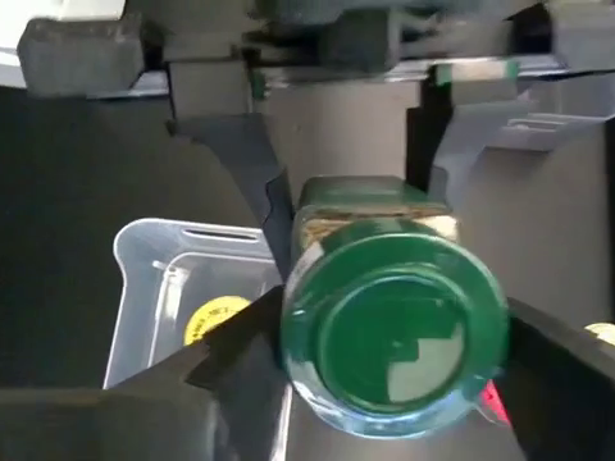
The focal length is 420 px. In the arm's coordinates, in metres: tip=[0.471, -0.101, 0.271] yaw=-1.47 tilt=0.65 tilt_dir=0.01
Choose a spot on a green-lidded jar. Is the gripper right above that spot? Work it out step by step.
Green-lidded jar: at (396, 325)
Spot straight below the gripper: (388, 303)
Gap right in the picture ≈ -0.004 m
Gap up in the picture ≈ -0.008 m
Picture right, in the arm's axes = (cos(yaw), sin(yaw)) = (cos(-1.47), sin(-1.47)) = (0.101, -0.995)
Picture up, in the arm's axes = (-sin(yaw), cos(yaw)) = (0.995, 0.101)
Move = gap right · picture right + gap up · picture up = -0.004 · (0.101, -0.995) + (-0.008) · (0.995, 0.101) = (-0.008, 0.003) m
New position = tip + move = (0.471, -0.101) + (-0.008, 0.003) = (0.463, -0.098) m
Length of the move = √((-0.008)² + 0.003²) = 0.009 m
Lined up (within 0.02 m)? 0.009 < 0.02, so yes
